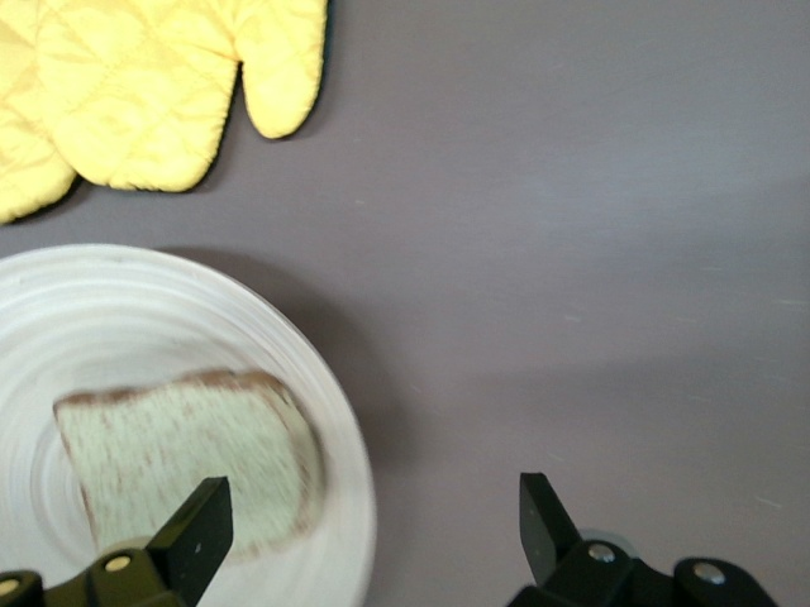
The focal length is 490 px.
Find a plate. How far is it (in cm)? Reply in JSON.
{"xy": [99, 316], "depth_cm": 27.1}
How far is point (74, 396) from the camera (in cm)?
28.0
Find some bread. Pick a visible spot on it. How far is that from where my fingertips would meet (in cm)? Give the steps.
Where the fingertips would meet: pixel (375, 483), depth ≈ 16.4 cm
Bread: pixel (142, 445), depth ≈ 26.8 cm
Ahead = object depth − fingertip depth = 26.8 − 16.4 = 10.4 cm
Right of the fingertips ≈ -13.6 cm
Down from the fingertips ≈ 1.8 cm
Straight-line distance = √(ahead² + right² + down²) = √(10.4² + (-13.6)² + 1.8²) = 17.2 cm
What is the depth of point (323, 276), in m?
0.300
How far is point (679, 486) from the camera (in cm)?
30.6
